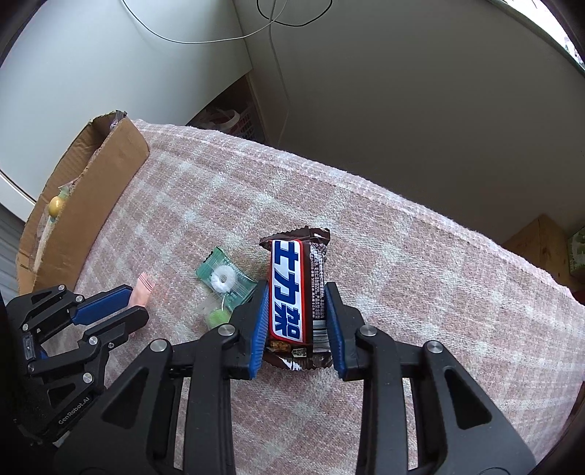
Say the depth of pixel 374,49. 32.0 centimeters.
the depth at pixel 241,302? That's 13.3 centimeters.
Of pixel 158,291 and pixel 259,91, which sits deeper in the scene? It would be pixel 259,91.
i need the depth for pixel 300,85 About 49.3 centimeters from the camera.
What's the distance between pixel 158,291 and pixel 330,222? I'd say 14.0 centimeters.
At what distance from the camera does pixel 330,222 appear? 15.2 centimeters from the camera.
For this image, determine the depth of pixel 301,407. 10.4 centimeters from the camera.
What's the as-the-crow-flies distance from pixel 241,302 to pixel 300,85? Best guess: 55.4 centimeters.
